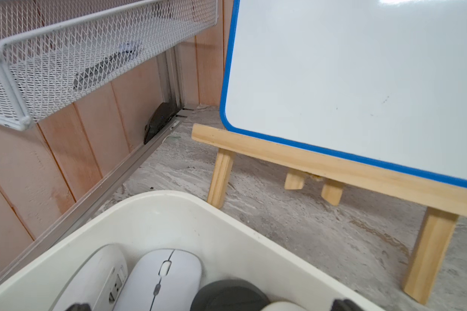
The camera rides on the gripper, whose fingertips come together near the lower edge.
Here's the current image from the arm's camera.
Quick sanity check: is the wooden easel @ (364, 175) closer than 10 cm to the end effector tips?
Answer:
nope
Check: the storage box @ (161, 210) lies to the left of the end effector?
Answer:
yep
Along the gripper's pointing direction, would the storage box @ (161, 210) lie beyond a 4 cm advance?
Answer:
yep
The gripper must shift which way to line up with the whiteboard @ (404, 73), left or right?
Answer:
right
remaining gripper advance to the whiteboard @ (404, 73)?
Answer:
10.5 cm
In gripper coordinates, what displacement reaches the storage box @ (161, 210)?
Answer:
3.7 cm to the left / 2.6 cm down / 9.6 cm forward
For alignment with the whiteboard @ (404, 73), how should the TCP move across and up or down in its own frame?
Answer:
12.2 cm to the right / 6.5 cm up
